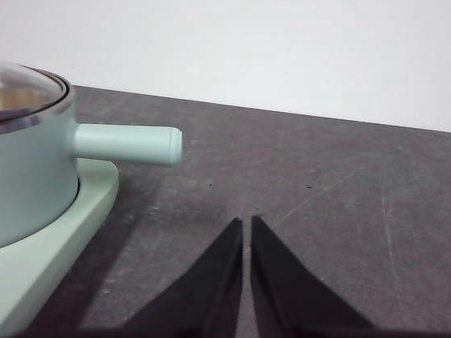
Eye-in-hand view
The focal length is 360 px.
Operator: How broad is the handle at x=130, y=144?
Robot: About 0.027 m
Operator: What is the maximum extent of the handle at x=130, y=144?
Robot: About 0.079 m
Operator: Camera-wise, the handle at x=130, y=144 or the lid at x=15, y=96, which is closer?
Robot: The handle
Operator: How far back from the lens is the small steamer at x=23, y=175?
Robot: About 0.237 m
